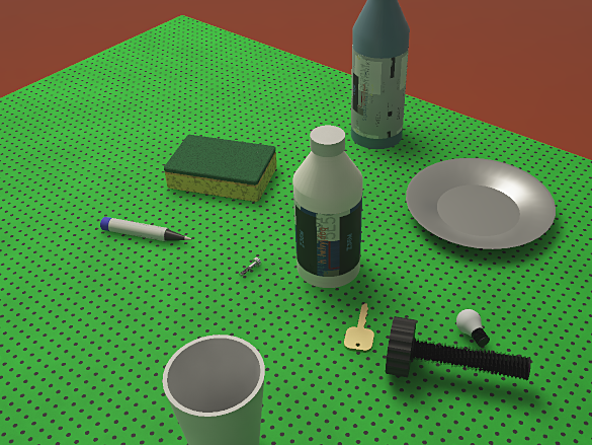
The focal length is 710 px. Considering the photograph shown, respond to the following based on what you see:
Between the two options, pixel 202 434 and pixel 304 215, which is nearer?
pixel 202 434

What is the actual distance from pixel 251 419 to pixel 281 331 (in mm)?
155

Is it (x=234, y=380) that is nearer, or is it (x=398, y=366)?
(x=234, y=380)

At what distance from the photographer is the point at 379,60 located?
0.784 m

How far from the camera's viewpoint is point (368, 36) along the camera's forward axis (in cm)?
77.3

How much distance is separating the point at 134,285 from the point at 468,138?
44.1 cm

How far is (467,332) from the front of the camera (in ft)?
2.030

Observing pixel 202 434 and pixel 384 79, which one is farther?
pixel 384 79

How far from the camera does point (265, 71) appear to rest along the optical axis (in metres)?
1.020

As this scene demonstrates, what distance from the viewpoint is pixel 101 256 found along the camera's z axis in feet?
2.384

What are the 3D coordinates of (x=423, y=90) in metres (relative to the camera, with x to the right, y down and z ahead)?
(0.437, -0.451, 2.423)

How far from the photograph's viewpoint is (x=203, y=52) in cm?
107.2

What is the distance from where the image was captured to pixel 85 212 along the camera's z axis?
2.571 ft

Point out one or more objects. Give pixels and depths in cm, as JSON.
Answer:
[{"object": "marker", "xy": [140, 229], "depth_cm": 73.9}, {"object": "bottle", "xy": [328, 212], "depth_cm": 62.1}, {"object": "sponge", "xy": [221, 167], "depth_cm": 78.9}, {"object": "bolt", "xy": [467, 359], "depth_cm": 57.4}]

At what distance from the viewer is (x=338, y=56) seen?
2638 mm

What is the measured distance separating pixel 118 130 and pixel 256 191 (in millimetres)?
240

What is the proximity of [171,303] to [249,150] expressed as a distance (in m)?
0.221

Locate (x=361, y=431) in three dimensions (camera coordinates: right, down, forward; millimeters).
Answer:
(52, 164, 558)
